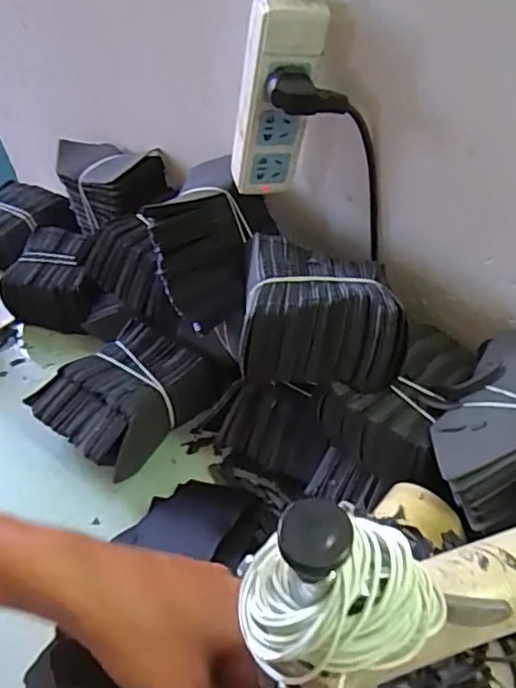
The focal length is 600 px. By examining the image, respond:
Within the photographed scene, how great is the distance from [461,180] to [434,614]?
1.139 ft

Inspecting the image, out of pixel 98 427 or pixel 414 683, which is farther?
pixel 98 427

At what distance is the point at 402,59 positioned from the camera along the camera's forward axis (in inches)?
17.11

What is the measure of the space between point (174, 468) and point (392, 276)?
29.7 cm

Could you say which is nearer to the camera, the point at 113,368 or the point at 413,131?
the point at 413,131

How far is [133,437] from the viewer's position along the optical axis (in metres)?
0.601

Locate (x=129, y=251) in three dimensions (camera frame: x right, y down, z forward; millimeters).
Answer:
(-137, -103, 671)

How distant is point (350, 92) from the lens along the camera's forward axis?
477 mm

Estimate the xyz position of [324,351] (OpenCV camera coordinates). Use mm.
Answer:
(56, 5, 486)

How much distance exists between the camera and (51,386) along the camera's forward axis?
64.5 centimetres

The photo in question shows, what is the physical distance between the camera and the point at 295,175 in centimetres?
57.1

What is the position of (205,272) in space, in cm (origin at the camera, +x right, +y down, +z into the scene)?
(-4.7, -6.9, 57.1)

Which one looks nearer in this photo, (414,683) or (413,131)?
(414,683)

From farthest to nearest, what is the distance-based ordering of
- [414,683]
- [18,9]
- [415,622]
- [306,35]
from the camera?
[18,9], [306,35], [414,683], [415,622]

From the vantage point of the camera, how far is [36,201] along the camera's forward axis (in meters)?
0.892

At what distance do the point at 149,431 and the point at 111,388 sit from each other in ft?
0.188

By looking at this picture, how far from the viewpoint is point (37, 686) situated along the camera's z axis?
509 mm

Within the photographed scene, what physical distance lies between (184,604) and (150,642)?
2.1cm

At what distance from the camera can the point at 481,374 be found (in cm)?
45.5

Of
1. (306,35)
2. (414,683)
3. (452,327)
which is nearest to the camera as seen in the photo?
(414,683)

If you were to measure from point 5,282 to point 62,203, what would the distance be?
166 mm

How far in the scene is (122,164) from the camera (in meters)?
0.727

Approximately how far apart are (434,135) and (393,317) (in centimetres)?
14.5
